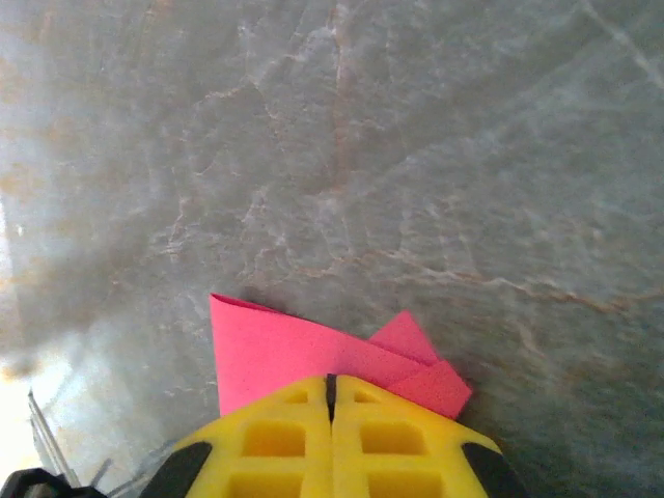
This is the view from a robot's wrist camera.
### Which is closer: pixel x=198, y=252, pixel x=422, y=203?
Should be pixel x=422, y=203.

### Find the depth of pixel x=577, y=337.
Close to 5.8 centimetres.

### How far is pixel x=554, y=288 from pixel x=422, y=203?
Straight line: 2.6 centimetres.

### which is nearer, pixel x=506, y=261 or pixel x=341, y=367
I'd say pixel x=506, y=261.

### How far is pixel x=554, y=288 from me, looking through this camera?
Maybe 5.9 centimetres.

